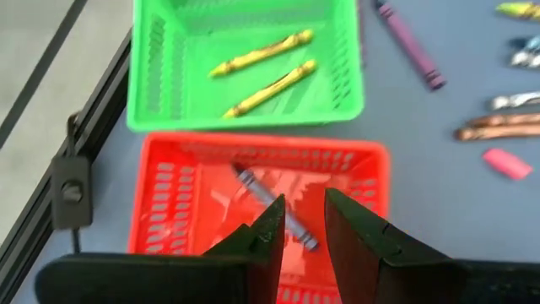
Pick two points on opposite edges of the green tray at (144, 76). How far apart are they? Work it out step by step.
True span ≈ 15.3 cm
Edge pixels: (131, 65), (360, 65)
Span in the image = 360 - 131 = 229 px
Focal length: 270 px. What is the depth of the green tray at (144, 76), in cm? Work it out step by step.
Distance from the camera = focal length · true span / span in the image = 270 · 15.3 / 229 = 18.0 cm
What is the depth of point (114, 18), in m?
1.287
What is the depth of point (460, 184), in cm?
19.5
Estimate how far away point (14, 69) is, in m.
1.335
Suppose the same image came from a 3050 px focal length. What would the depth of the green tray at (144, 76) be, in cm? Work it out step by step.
Distance from the camera = focal length · true span / span in the image = 3050 · 15.3 / 229 = 203.8 cm
